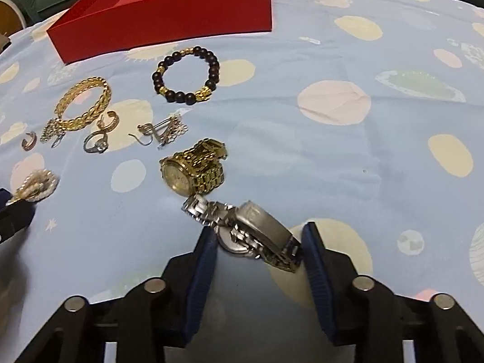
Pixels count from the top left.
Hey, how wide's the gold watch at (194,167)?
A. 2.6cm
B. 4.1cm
A
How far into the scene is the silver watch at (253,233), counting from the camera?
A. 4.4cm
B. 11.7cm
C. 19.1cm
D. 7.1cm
B
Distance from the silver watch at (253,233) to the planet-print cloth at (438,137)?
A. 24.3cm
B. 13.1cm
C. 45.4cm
B
